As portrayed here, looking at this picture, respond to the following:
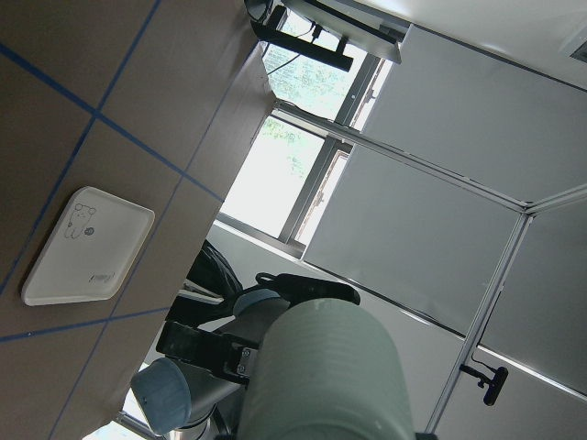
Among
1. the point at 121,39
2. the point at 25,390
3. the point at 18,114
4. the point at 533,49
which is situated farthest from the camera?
the point at 533,49

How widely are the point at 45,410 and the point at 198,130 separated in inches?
28.31

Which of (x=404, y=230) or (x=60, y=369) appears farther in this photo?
(x=404, y=230)

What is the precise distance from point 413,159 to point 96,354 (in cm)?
110.0

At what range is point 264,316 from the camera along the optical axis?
508 millimetres

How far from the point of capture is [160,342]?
0.30 m

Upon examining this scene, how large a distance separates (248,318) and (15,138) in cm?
37.7

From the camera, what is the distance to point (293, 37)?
1.20 metres

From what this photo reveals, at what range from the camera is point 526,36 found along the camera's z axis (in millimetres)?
2415

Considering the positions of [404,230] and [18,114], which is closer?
[18,114]

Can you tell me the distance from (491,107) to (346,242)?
126.9 centimetres

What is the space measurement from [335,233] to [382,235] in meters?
0.30

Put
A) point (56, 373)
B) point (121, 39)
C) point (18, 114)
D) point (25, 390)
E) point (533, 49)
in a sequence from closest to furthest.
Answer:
point (18, 114), point (121, 39), point (25, 390), point (56, 373), point (533, 49)

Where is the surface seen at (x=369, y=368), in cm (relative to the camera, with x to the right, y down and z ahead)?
(2.8, 5.4, 15.8)

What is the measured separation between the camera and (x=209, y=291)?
7.208 feet

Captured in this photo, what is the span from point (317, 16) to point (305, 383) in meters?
1.04

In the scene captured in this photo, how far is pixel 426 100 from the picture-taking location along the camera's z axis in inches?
109.56

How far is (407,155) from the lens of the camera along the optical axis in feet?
4.67

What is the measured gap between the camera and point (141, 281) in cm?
111.3

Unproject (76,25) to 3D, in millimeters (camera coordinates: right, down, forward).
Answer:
(-284, -257, 554)

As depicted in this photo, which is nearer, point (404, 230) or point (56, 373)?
point (56, 373)

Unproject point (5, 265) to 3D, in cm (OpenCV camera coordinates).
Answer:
(-42.8, 6.5, 62.9)

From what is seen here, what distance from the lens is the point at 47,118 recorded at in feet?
1.90
